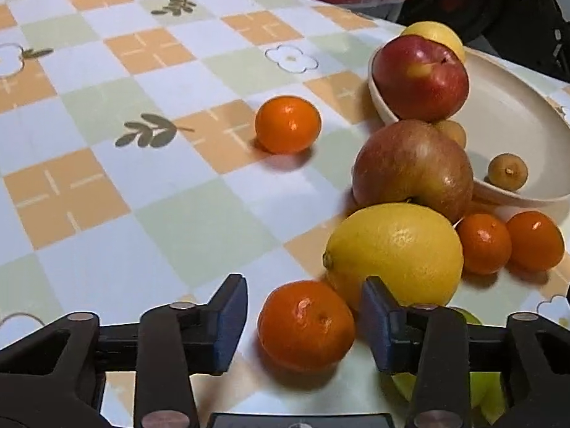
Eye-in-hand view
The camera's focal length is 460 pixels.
Taking the lone mandarin at pixel (288, 124) as reference, the brownish apple at pixel (412, 164) appears on the right side in the photo.
The vertical direction in the picture that takes the lemon at pixel (395, 251) to the brownish apple at pixel (412, 164) is up.
The lemon at pixel (395, 251), when compared with the lone mandarin at pixel (288, 124) in the photo, sits on the right.
Looking at the image, the lemon at pixel (395, 251) is positioned relative to the lone mandarin at pixel (288, 124) in this vertical direction: down.
